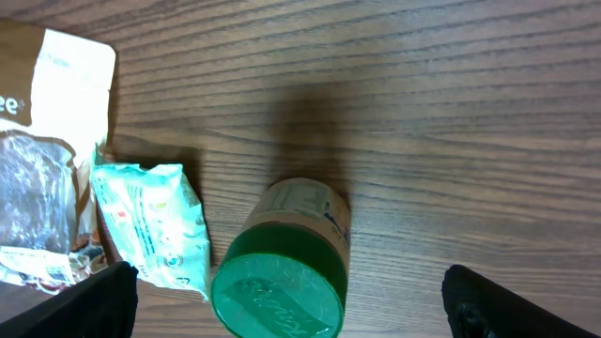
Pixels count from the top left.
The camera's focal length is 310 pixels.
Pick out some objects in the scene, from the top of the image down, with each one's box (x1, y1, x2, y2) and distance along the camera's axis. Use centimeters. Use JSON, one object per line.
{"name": "brown white plastic pouch", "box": [0, 21, 116, 293], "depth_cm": 19.5}
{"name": "small teal white packet", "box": [91, 155, 210, 300], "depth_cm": 20.7}
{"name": "jar with green lid", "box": [211, 178, 350, 338], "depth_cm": 13.3}

